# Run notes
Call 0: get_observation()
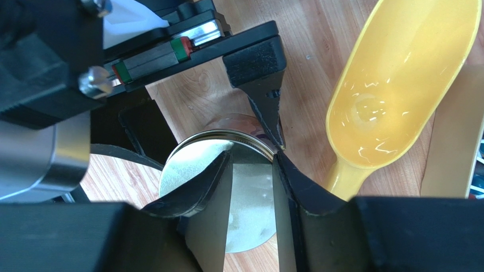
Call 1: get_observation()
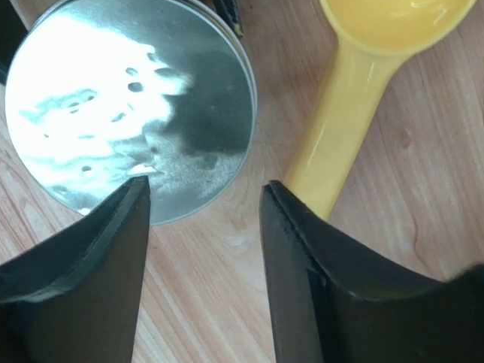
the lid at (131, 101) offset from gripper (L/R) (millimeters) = left: 23
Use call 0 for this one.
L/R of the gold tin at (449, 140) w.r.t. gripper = right
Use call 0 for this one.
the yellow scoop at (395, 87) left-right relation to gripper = right
